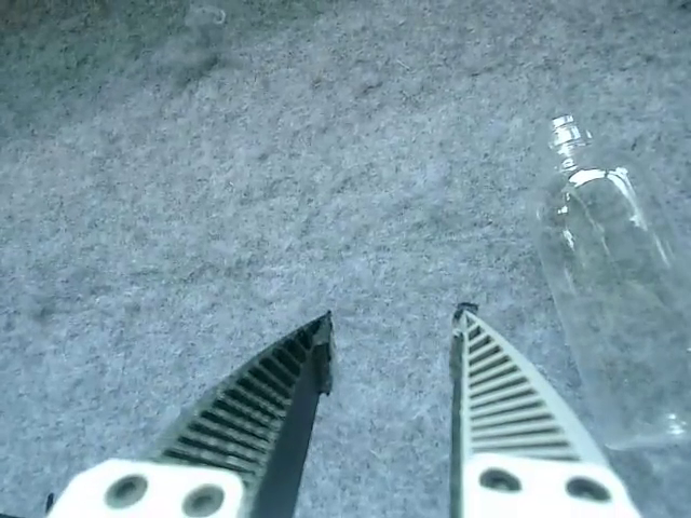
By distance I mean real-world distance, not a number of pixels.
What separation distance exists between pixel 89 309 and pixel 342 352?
0.115 metres

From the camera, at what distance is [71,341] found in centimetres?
20.9

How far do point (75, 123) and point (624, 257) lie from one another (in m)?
0.264

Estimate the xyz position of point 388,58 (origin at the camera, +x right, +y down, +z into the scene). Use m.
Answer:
(0.020, -0.094, 0.230)

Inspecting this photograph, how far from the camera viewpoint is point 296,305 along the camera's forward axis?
195 mm

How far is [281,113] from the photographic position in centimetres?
23.1

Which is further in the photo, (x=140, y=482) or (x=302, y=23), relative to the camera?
(x=302, y=23)

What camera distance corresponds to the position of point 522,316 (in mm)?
177

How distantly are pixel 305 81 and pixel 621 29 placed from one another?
14.2cm

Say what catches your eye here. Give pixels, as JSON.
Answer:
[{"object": "clear bottle", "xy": [611, 290]}]

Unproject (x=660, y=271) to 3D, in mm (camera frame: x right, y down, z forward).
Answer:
(112, 5, 174)

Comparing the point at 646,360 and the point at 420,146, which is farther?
the point at 420,146

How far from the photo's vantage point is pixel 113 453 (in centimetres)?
18.8

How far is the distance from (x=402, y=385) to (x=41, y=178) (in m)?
0.206

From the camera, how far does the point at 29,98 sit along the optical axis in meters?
0.270

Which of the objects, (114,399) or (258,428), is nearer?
(258,428)

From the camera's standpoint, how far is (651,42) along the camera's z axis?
0.679 ft

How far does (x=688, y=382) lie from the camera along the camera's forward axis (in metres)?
0.160
